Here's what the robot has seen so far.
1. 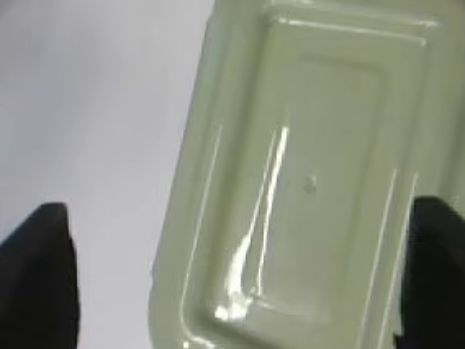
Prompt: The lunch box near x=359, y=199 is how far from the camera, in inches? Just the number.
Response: 8.6

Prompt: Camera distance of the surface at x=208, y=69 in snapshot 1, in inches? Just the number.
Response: 9.8

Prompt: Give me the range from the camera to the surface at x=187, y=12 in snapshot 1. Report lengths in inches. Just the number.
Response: 12.9

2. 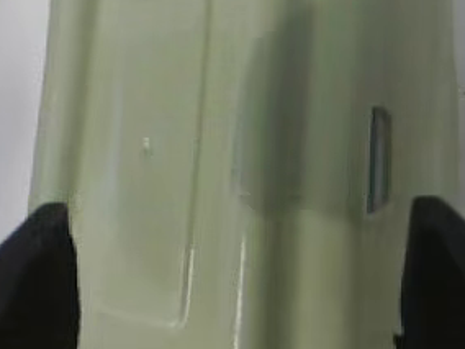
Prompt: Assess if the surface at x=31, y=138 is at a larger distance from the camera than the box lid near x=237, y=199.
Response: Yes.

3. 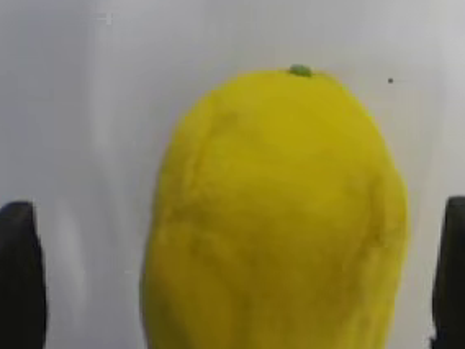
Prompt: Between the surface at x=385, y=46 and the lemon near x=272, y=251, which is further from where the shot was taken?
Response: surface at x=385, y=46

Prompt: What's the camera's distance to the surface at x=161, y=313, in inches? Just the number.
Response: 5.5

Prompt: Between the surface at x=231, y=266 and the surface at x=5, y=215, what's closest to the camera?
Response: surface at x=5, y=215

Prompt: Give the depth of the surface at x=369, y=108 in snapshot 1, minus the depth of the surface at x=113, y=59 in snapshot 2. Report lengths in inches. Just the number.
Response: 1.3

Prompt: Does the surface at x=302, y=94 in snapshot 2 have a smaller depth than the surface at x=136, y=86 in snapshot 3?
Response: Yes.

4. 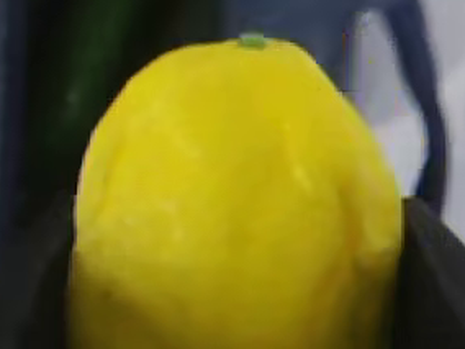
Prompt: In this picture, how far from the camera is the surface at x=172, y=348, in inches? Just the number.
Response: 3.9

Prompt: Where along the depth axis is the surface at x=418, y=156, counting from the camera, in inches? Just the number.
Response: 15.5

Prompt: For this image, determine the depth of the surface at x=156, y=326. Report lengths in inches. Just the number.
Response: 3.9

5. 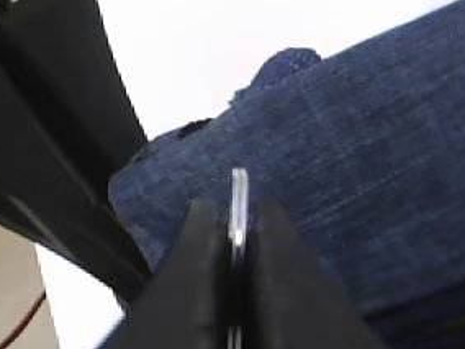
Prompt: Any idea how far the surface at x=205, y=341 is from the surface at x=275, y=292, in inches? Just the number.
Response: 0.5

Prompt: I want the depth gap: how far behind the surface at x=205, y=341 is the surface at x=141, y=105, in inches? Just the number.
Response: 13.9

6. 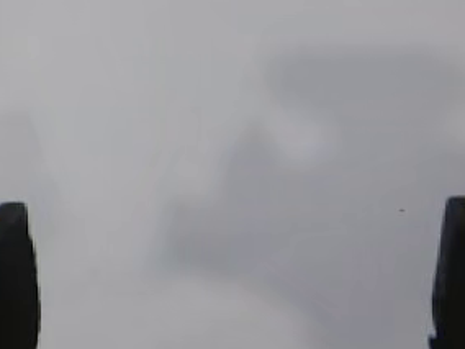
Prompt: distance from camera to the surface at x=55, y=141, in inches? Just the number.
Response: 15.5

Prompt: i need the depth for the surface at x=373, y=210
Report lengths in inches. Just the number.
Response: 14.9

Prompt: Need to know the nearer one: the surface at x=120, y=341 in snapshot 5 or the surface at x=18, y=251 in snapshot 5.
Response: surface at x=120, y=341 in snapshot 5

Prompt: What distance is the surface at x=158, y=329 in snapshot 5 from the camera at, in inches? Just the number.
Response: 3.3

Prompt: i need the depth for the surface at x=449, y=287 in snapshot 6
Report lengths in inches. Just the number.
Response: 4.5

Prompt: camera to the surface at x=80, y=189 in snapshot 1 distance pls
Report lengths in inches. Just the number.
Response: 14.0

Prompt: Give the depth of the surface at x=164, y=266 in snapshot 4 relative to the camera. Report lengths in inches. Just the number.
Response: 3.8

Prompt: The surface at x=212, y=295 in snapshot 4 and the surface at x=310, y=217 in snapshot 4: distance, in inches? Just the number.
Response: 0.6

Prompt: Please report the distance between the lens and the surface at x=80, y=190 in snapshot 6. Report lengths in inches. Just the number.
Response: 15.0

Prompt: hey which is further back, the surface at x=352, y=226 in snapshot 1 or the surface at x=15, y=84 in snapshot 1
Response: surface at x=15, y=84 in snapshot 1

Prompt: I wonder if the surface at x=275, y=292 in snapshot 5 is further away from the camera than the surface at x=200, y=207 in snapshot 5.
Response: No.

